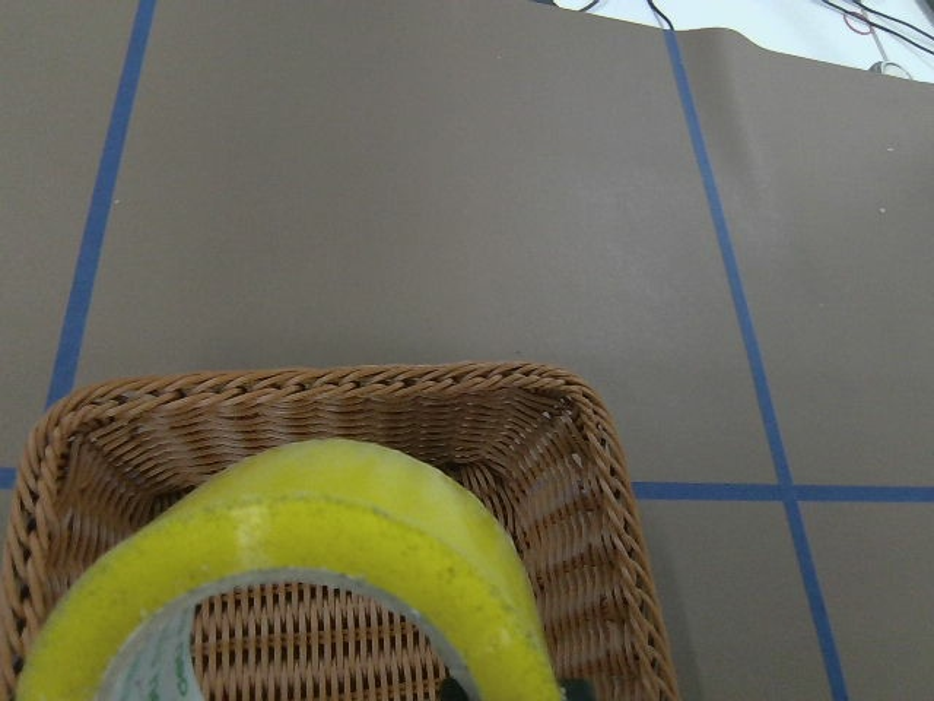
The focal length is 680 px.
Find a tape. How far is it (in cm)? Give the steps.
Location: (358, 517)
Endpoints: (88, 570), (524, 570)
Span in the image = 524 - 88 = 436 px
True span ≈ 8.5 cm
Distance from the camera = focal length × true span / span in the image = 680 × 8.5 / 436 = 13.3 cm
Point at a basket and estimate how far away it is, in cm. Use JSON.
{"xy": [523, 434], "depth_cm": 33.9}
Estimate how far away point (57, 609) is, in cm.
12.4
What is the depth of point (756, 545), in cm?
38.5
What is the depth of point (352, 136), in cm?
44.0
